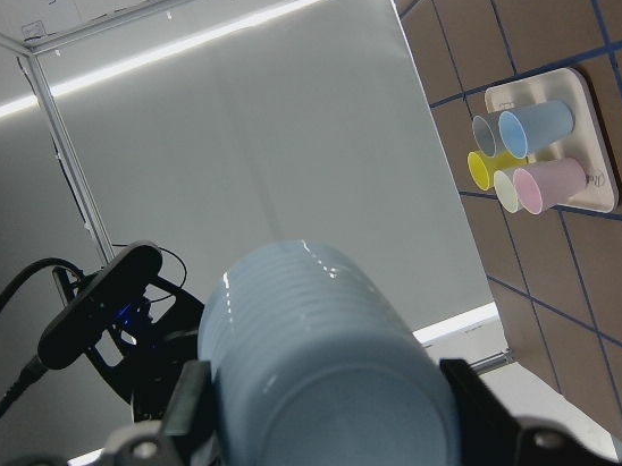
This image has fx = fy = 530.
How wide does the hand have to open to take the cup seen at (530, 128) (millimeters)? About 64 mm.
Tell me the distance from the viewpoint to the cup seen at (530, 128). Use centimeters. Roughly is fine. About 77 cm.
